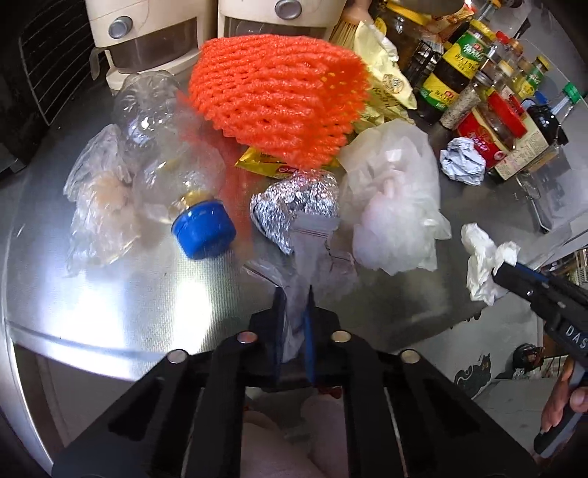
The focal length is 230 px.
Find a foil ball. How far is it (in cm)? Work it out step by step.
Position in the image: (294, 206)
Edges: (262, 233), (331, 175)
Apparent size = √((331 − 262)² + (233 − 175)²) = 90 px
Physical size ≈ 5.4 cm
Depth = focal length × physical size / apparent size = 230 × 5.4 / 90 = 13.8 cm
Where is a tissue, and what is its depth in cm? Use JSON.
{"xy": [481, 257], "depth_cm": 12.4}
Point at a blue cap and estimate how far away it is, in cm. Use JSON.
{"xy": [204, 230], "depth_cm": 9.8}
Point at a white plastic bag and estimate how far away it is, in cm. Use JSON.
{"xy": [397, 206], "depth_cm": 11.2}
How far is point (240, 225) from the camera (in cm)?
14.7
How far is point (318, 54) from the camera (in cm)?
6.3
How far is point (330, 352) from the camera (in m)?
0.070
